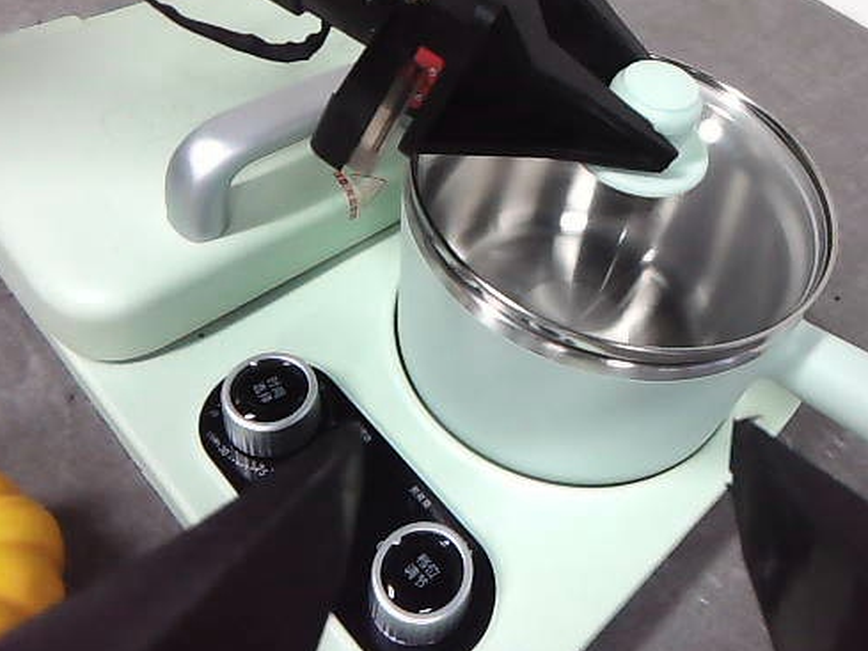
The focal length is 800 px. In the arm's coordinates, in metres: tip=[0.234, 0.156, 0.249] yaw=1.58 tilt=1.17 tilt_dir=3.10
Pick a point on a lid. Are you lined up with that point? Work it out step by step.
Lid: pixel (709, 217)
Where the gripper would land if lowered straight down: below the image
Offset right in the image ~ 0.082 m
Offset up in the image ~ 0.180 m
Image right, in the arm's axes = (cos(yaw), sin(yaw)) = (cos(1.58), sin(1.58)) = (-0.009, 1.000)
Image up, in the arm's axes = (-sin(yaw), cos(yaw)) = (-1.000, -0.009)
Move = offset right * image right + offset up * image up = 0.082 * (-0.009, 1.000) + 0.180 * (-1.000, -0.009) = (-0.181, 0.080) m
New position = tip + move = (0.234, 0.156) + (-0.181, 0.080) = (0.053, 0.236) m
Distance to move = sqrt((-0.181)**2 + 0.080**2) = 0.198 m
Lined up (within 0.02 m)? 0.198 >= 0.02, so no
